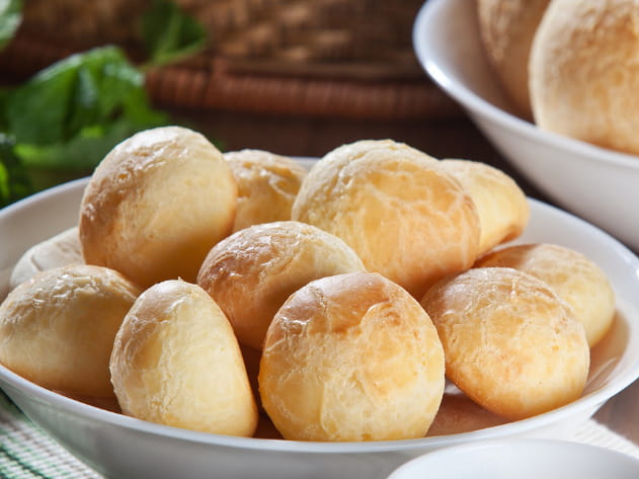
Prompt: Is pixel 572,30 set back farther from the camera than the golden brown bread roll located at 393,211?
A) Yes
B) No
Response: A

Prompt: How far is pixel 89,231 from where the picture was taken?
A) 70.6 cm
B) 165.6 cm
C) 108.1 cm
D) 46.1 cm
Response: D

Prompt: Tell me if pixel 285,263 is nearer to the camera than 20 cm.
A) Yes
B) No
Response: B

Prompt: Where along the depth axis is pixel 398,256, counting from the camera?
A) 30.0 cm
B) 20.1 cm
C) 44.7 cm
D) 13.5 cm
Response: C

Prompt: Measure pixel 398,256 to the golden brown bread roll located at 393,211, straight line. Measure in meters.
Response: 0.013 m

